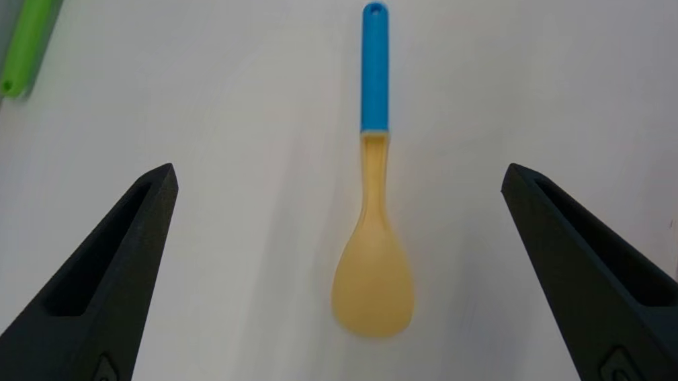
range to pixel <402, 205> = 0.23 m
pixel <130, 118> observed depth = 0.25 m
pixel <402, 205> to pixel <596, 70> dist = 0.12 m
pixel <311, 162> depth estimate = 0.24 m
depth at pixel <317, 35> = 0.25 m
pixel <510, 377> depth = 0.22 m
